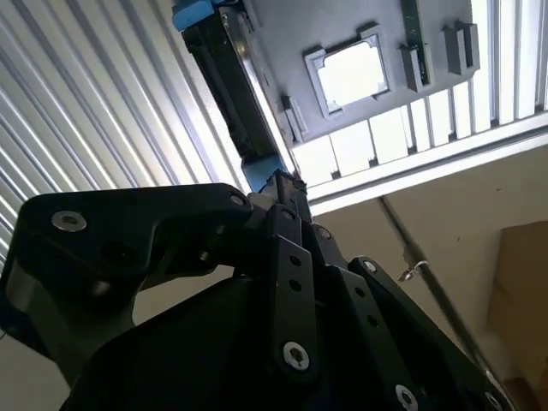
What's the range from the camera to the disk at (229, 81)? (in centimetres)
15.1 cm.
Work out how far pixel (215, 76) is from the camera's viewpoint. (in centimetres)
Pixel (215, 76) sits about 15.0 cm away.
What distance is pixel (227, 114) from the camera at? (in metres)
Pixel (227, 114) sits about 0.159 m away.
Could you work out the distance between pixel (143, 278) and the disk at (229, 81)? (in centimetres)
approx 10.6 cm
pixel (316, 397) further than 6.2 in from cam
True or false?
false
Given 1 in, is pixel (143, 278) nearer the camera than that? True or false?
false
